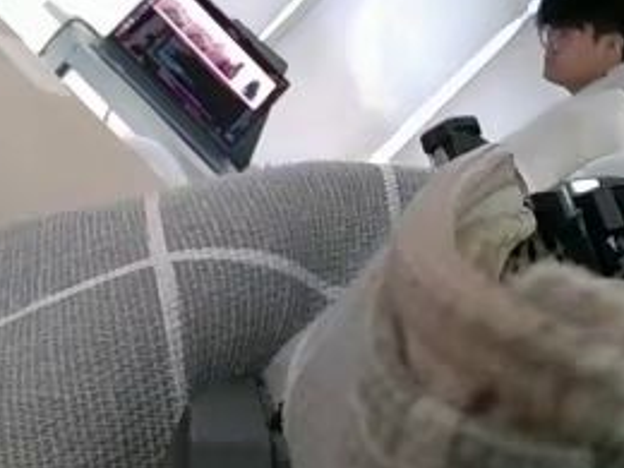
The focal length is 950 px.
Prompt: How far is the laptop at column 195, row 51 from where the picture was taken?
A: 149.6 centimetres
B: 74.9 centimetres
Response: A

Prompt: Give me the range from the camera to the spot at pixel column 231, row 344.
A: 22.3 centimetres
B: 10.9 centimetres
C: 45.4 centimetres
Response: B

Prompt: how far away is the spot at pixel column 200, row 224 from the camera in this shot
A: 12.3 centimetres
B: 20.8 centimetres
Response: A

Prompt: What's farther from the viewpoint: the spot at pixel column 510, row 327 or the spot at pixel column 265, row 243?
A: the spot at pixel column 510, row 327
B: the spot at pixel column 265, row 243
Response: B

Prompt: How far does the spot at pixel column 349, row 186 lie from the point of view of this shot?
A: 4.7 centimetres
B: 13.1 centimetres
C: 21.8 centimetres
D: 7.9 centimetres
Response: B

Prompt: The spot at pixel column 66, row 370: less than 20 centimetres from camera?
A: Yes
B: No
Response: A

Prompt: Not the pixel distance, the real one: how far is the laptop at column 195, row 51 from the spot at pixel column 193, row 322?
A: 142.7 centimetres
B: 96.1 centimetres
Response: A

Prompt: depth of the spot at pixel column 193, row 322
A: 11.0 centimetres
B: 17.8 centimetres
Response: A

